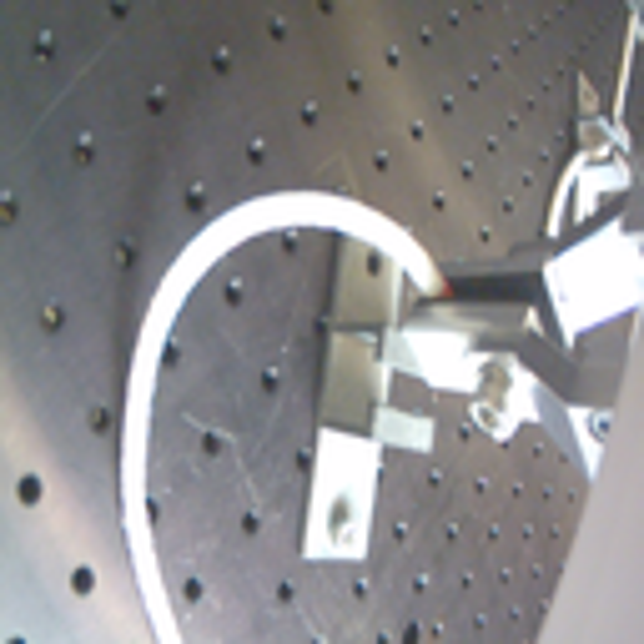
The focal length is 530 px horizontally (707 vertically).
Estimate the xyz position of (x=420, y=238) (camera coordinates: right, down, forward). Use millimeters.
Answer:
(42, -25, 213)

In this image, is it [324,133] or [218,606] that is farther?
[324,133]

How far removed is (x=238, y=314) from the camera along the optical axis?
6.39 inches

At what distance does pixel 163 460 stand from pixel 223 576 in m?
0.04

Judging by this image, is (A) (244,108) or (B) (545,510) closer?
(A) (244,108)

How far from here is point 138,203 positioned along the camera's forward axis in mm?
143

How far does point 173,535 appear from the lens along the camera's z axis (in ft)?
0.48

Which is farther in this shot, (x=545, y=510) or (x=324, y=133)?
(x=545, y=510)

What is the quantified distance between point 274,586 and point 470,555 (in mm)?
111

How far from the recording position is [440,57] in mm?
224

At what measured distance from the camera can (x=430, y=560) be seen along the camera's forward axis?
0.22 m

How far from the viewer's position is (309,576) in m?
0.18

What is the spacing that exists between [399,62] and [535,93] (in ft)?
0.39

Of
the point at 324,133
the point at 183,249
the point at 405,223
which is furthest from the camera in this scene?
the point at 405,223

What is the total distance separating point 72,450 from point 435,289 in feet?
0.34

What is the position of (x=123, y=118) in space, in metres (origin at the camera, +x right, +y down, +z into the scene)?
(-0.055, -0.043, 0.140)

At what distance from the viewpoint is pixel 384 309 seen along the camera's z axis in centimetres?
19.6

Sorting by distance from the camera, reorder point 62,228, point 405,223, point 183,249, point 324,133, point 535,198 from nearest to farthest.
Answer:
1. point 62,228
2. point 183,249
3. point 324,133
4. point 405,223
5. point 535,198

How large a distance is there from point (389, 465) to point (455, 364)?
0.08 meters

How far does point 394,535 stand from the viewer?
0.683ft

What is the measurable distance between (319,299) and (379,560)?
8.2cm

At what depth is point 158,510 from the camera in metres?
0.14

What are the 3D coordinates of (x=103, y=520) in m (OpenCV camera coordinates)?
(-0.060, 0.042, 0.135)
